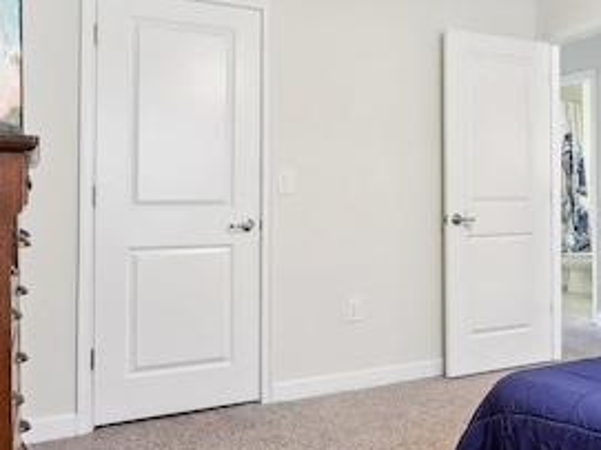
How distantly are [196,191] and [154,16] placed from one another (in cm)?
85

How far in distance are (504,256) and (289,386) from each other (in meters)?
1.45

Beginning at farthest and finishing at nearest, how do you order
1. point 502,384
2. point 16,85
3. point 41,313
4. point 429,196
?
point 429,196, point 41,313, point 16,85, point 502,384

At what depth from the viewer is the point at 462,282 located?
3.73 metres

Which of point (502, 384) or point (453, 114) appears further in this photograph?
point (453, 114)

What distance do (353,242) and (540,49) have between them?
1.70 meters

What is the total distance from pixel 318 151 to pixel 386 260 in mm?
723

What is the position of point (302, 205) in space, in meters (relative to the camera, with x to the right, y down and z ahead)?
(0.04, -0.11, 3.56)

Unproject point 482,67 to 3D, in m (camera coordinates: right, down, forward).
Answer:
(1.09, -0.94, 3.79)

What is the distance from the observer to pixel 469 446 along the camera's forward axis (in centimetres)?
174

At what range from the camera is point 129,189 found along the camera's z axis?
3.31 meters

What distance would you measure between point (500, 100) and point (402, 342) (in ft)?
5.09

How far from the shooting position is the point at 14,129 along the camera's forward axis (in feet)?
8.09

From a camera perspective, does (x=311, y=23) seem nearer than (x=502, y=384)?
No

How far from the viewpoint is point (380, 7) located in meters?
3.67

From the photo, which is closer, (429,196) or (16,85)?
(16,85)

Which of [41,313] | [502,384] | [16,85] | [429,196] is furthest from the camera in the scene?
[429,196]

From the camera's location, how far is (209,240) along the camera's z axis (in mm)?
3412

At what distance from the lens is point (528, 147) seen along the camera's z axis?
153 inches

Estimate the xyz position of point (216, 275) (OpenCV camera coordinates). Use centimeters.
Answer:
(-38, 25, 342)

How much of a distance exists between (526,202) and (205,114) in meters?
1.94

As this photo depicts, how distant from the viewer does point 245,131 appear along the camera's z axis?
3455 millimetres

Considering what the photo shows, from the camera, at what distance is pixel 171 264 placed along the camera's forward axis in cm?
336
